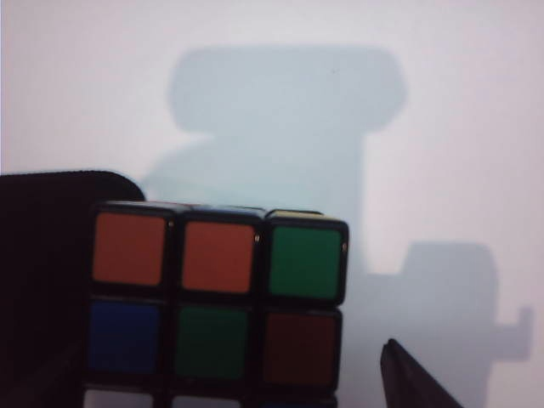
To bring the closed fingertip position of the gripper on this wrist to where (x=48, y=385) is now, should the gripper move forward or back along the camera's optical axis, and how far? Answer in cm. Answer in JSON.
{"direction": "back", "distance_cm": 1.7}

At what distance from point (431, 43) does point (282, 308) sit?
11.4cm

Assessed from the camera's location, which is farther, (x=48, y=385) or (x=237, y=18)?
(x=237, y=18)

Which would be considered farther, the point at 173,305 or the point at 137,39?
the point at 137,39

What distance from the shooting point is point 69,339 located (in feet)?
0.46

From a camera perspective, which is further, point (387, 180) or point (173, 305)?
point (387, 180)

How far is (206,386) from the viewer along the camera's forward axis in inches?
3.34

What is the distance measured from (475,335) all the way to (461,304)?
0.01m

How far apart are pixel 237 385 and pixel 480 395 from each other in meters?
0.11

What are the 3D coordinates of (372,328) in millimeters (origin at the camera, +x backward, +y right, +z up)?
(-144, 35, -47)

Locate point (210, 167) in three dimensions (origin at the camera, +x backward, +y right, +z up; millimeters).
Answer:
(-143, -25, 13)

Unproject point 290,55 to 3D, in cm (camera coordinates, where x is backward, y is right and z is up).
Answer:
(-14.2, 0.5, 5.4)

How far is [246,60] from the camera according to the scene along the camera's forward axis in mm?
142

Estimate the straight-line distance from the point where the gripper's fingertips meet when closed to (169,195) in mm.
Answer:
69

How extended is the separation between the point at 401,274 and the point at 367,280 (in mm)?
13

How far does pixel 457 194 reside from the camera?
14.3 cm

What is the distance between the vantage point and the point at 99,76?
0.14 metres

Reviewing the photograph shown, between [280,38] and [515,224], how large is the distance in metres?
0.11

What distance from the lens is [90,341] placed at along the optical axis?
8.5cm

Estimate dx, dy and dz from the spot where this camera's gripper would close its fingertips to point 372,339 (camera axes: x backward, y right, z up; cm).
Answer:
(-4.8, 4.4, -1.4)

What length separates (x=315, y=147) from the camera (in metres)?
0.14

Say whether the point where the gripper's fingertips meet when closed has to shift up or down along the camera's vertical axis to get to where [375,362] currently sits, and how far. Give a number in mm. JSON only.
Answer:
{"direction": "down", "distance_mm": 22}

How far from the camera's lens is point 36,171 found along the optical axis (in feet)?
0.47

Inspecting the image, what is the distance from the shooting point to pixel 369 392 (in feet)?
0.47
